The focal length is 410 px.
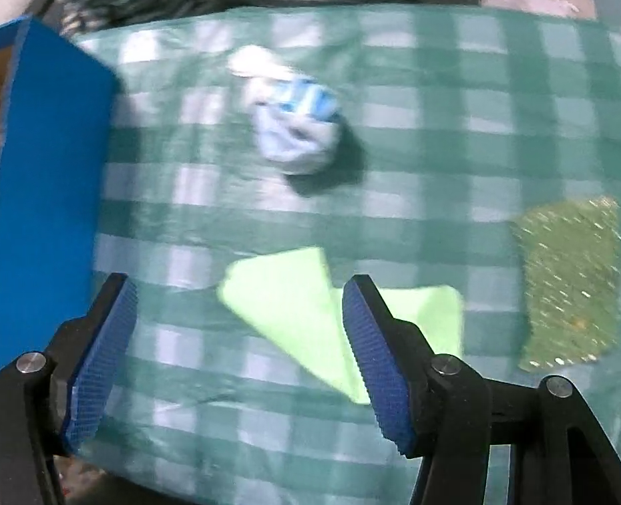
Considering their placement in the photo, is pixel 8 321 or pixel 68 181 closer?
pixel 8 321

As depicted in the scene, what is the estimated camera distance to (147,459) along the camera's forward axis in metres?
0.282

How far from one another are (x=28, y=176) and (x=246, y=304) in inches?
6.48

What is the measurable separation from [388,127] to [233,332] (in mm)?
171

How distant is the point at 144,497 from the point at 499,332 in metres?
0.297

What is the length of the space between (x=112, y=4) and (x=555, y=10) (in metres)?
0.680

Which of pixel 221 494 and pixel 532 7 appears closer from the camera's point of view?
pixel 221 494

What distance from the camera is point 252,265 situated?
27.1 centimetres

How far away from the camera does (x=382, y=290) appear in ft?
0.854

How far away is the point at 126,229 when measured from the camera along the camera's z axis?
290mm

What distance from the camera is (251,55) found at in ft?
0.792

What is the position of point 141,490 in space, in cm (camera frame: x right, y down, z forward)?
(-12.9, 20.9, 28.8)

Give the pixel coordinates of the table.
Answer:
[591,67]

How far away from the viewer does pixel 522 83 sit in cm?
24.7

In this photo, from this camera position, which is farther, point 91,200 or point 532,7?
point 532,7

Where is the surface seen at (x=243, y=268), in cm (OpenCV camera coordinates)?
(-4.4, 1.1, 27.0)

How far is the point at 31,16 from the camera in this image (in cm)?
18.7

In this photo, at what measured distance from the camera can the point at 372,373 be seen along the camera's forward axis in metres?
0.097
